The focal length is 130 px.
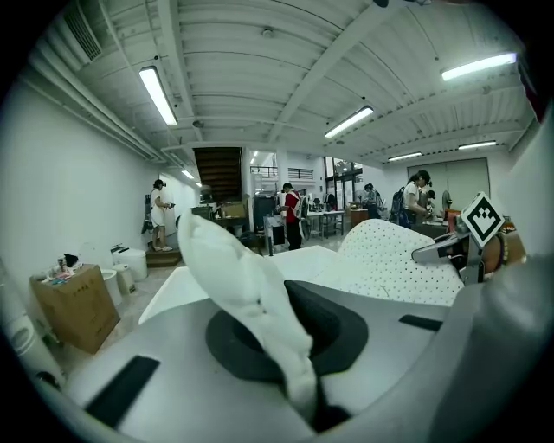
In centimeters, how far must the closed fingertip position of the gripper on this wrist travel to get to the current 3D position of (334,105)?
291.0

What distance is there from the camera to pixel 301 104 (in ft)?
6.178

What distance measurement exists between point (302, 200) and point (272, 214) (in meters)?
0.932

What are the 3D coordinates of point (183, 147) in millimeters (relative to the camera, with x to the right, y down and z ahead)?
(-2228, -1669, 2411)

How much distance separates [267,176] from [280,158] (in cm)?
133.0

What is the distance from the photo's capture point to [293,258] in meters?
1.167

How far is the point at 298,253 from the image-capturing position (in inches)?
50.17

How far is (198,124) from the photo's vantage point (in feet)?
5.425

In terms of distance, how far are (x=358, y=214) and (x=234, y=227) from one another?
161.42 inches

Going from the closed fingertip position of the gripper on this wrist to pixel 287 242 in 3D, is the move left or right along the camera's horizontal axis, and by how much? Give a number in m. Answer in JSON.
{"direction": "right", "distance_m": 0.190}

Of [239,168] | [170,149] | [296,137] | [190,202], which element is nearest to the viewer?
[170,149]

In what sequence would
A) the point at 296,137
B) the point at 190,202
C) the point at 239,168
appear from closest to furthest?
1. the point at 296,137
2. the point at 239,168
3. the point at 190,202

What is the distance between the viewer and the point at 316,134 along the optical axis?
9.796ft

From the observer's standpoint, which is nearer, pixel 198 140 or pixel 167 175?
pixel 198 140

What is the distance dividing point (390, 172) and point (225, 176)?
6.196m

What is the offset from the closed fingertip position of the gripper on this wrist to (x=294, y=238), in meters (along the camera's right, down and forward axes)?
(0.310, 0.337, 2.515)

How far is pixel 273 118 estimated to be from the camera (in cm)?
232.2

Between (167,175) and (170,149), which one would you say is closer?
(170,149)

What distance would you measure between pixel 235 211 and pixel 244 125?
1.937 metres

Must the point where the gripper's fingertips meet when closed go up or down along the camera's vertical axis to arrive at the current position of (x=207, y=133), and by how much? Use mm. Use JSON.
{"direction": "up", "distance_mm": 2027}

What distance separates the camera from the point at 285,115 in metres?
2.061

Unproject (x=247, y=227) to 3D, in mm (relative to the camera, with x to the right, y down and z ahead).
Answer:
(-797, 198, 3202)

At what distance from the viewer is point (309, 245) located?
317.8 cm

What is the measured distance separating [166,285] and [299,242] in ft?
7.660

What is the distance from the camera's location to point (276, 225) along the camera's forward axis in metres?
2.822

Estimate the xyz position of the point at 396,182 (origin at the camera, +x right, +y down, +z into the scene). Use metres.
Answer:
(4.627, -1.472, 4.058)

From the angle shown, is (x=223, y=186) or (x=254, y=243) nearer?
(x=254, y=243)
